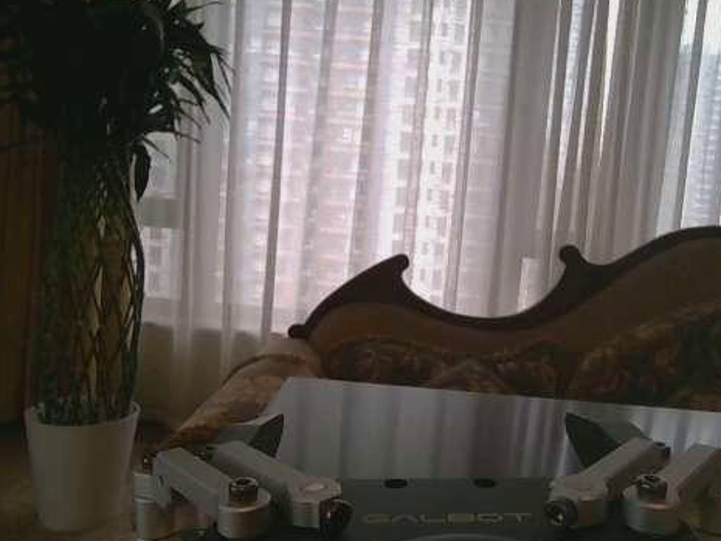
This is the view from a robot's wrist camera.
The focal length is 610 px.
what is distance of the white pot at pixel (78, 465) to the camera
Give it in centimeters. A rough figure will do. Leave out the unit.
181

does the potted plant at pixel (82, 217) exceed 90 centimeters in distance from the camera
yes

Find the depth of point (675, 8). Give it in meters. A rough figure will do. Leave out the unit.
2.45

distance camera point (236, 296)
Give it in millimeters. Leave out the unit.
2584

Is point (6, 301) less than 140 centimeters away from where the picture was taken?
no

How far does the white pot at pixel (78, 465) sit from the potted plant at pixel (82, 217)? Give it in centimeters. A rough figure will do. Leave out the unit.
73

